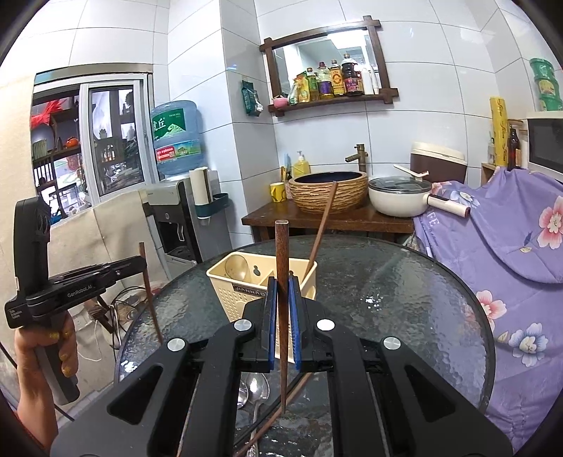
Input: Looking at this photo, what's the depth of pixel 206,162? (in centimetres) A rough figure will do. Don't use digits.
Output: One hundred fourteen centimetres.
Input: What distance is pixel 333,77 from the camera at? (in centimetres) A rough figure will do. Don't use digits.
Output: Ninety-five centimetres.
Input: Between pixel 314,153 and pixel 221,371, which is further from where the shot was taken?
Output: Pixel 314,153.
